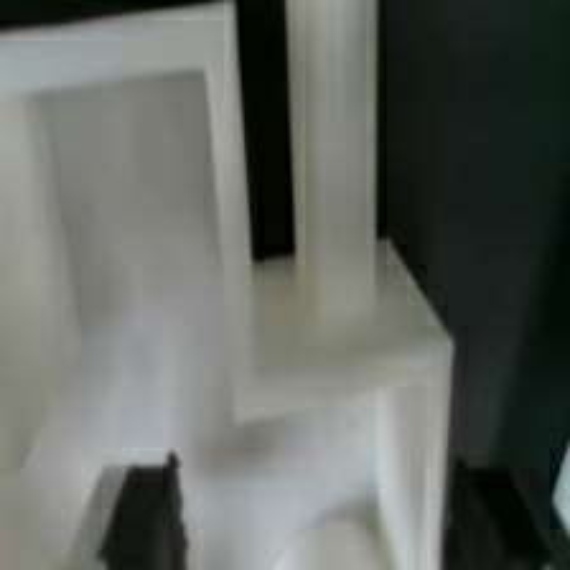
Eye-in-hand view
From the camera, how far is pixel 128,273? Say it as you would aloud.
eight centimetres
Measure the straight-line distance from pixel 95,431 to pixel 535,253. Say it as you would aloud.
ten centimetres
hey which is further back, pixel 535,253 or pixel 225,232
pixel 535,253
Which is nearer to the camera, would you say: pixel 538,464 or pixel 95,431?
pixel 95,431
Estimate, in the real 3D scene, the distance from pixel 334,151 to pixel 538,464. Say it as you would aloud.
eight centimetres
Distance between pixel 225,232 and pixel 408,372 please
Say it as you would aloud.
three centimetres
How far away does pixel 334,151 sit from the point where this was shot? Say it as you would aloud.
seven centimetres
